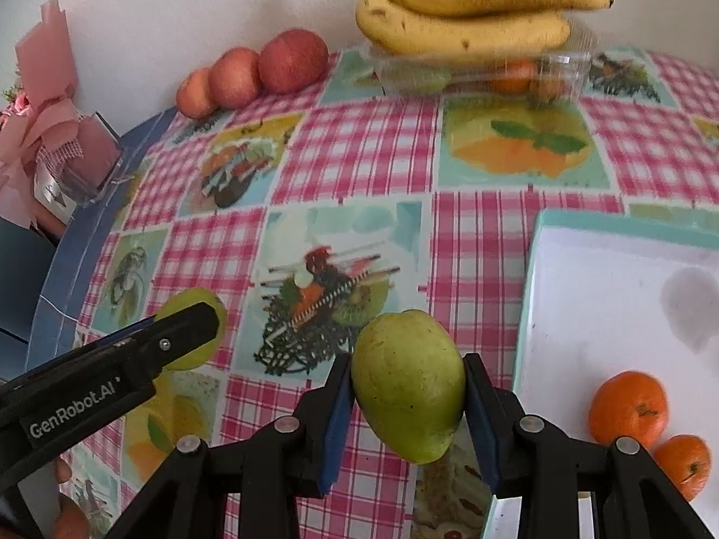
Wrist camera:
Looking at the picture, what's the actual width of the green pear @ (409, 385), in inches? roughly 1.4 inches
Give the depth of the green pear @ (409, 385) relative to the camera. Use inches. Close to 3.7 inches.
